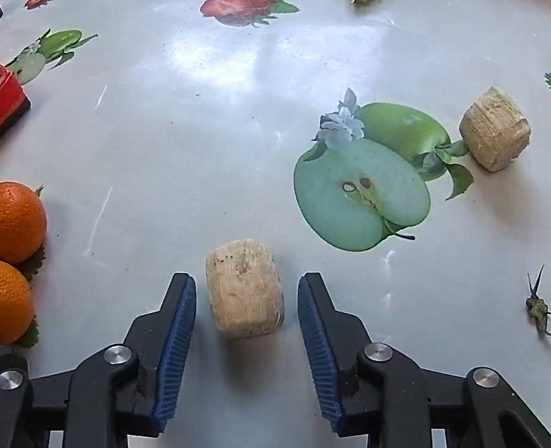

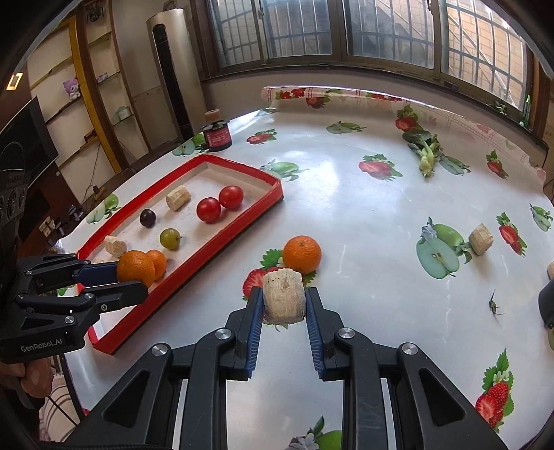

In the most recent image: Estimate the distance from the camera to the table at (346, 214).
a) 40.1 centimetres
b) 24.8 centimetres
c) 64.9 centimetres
b
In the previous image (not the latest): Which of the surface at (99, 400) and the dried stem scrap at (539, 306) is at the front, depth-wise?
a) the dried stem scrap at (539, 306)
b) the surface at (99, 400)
b
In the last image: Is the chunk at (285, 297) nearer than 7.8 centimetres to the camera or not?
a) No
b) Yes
a
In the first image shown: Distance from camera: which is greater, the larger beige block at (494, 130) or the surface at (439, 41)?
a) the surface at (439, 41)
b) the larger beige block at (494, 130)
a
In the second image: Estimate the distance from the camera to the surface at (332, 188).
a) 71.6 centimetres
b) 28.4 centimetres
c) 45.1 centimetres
b
